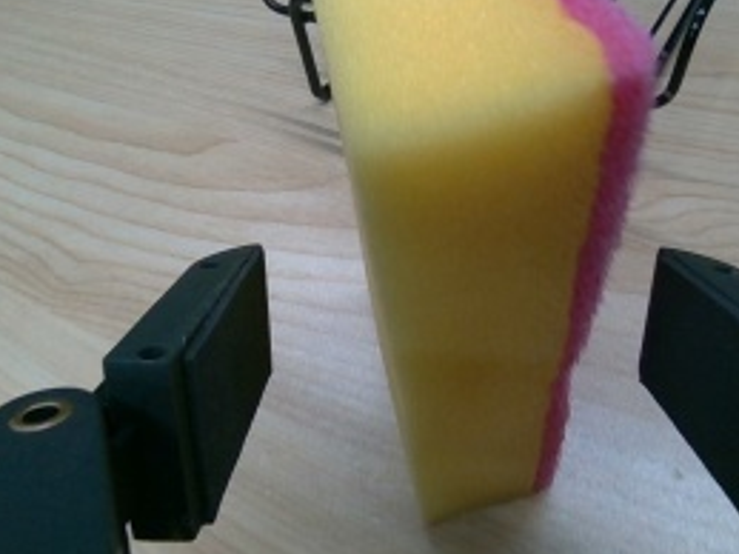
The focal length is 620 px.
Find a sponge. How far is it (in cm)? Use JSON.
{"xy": [475, 195], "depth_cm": 6.0}
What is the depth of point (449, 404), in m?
0.094
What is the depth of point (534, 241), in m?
0.067
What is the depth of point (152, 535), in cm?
7.2
